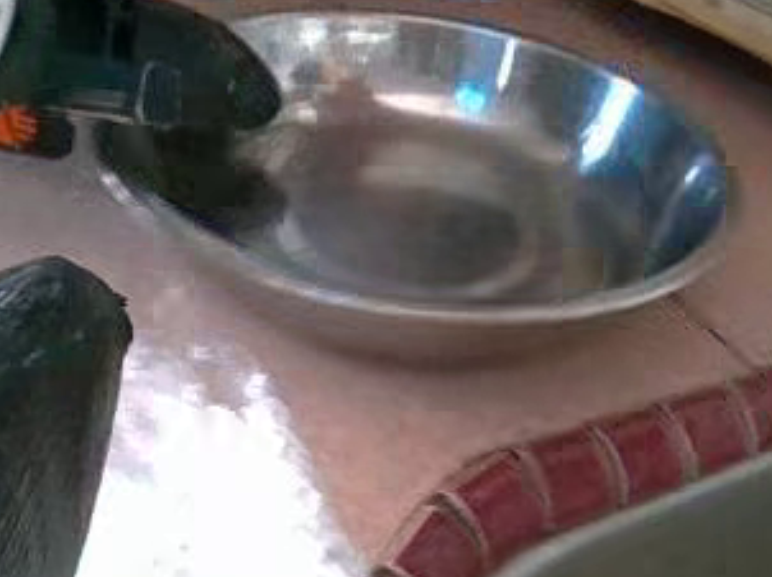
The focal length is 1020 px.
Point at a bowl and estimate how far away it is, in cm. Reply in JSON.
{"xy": [458, 192], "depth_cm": 29.9}
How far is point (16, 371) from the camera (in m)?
0.074
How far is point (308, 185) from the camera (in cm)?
29.5
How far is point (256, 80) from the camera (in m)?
0.280
